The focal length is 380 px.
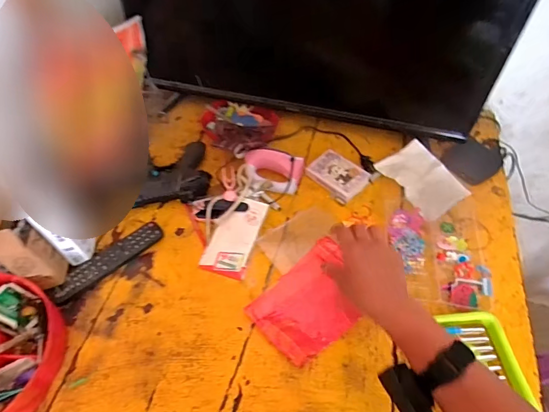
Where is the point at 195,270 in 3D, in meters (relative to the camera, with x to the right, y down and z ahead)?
(-0.135, 0.111, 0.654)

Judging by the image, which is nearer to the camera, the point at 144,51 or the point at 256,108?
the point at 144,51

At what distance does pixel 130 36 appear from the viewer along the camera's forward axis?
2.510 ft

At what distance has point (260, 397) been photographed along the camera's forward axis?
1.746 ft

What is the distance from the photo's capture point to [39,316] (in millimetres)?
581

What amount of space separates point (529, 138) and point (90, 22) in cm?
101.5

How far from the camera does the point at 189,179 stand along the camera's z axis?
0.742 m

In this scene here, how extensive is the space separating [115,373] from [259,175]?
1.384 ft

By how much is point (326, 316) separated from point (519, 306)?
0.315 metres

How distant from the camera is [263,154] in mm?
742

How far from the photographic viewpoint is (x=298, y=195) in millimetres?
746

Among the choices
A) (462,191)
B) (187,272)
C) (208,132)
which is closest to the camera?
(187,272)

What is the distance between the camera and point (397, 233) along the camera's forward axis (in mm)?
679

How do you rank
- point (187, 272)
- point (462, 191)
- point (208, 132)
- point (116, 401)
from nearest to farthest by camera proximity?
1. point (116, 401)
2. point (187, 272)
3. point (462, 191)
4. point (208, 132)

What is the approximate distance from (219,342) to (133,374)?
128mm

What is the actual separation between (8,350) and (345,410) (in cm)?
49.1

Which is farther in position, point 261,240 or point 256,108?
point 256,108

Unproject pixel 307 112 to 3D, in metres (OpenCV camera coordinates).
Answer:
(0.078, -0.218, 0.896)

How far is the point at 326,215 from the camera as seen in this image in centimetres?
71.9

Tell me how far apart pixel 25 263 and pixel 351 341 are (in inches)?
19.80

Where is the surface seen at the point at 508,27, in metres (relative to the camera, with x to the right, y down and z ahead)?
(0.365, -0.278, 0.598)

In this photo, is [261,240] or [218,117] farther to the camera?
[218,117]

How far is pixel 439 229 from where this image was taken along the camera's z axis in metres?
0.701
